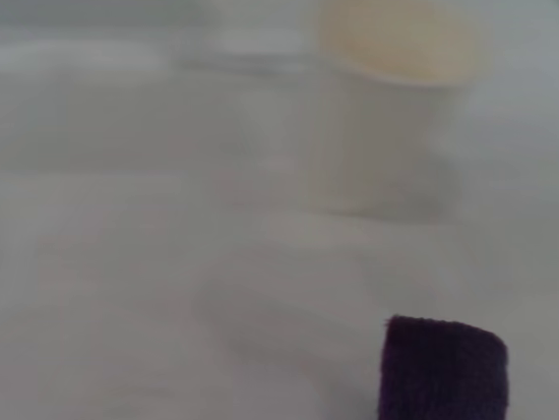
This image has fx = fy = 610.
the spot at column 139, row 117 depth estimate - 32.1 cm.
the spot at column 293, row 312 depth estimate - 25.8 cm.
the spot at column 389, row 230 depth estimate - 29.5 cm.
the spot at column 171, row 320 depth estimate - 24.9 cm.
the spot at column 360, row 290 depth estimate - 27.0 cm.
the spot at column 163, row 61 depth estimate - 35.2 cm.
